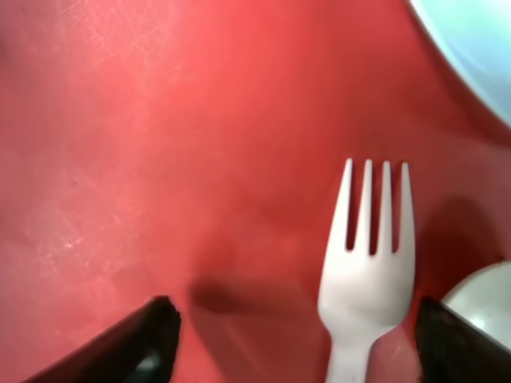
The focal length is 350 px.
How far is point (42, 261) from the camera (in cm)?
10.2
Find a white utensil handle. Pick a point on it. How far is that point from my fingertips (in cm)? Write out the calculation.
Where the fingertips would meet: at (294, 314), depth ≈ 9.5 cm
White utensil handle: at (347, 365), depth ≈ 11.1 cm
Forward = object depth − fingertip depth = 11.1 − 9.5 = 1.6 cm
Right of the fingertips ≈ 1.7 cm
Down from the fingertips ≈ 2.2 cm
Total distance = √(forward² + right² + down²) = √(1.6² + 1.7² + 2.2²) = 3.2 cm
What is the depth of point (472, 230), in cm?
10.4
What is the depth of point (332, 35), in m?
0.086
